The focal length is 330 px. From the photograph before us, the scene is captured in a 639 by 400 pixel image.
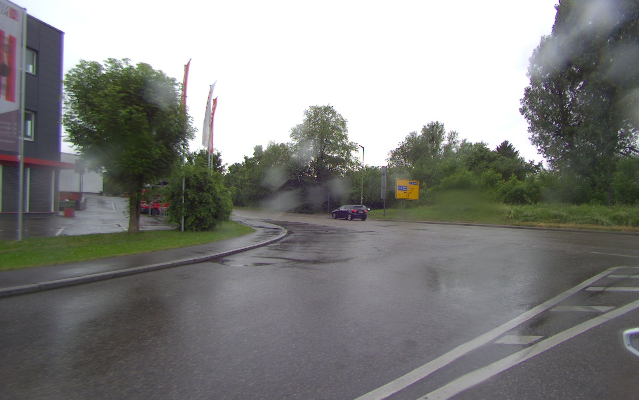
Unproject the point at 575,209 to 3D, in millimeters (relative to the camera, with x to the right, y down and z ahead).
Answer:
(17248, 489, 22320)

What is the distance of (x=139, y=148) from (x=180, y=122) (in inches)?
72.8

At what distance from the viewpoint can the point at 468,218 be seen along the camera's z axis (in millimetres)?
26669

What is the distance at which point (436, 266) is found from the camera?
7.60 meters

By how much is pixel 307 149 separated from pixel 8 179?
32428 millimetres

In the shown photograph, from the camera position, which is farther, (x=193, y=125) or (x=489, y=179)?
(x=489, y=179)

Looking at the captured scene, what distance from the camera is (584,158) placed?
96.9 ft

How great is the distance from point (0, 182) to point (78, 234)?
510 inches

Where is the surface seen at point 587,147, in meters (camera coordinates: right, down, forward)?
(24.66, -4.89, 30.38)

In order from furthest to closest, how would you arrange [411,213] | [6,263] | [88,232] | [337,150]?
1. [337,150]
2. [411,213]
3. [88,232]
4. [6,263]

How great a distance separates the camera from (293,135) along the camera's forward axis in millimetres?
50664

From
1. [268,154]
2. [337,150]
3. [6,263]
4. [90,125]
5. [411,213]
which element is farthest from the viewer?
[268,154]

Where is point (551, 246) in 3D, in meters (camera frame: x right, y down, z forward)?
(7.80, 1.42, 11.11)

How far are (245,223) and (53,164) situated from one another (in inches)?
551

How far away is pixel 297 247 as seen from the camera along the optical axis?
10.4 meters

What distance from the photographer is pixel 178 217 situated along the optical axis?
1418 cm

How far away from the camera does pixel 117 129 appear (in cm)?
1060

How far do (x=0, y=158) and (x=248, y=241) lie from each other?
60.2ft

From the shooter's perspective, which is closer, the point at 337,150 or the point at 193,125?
the point at 193,125

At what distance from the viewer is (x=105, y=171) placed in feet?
38.9

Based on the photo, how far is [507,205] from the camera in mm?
26608

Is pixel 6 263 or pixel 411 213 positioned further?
pixel 411 213

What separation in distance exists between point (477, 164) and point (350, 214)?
37.6 m
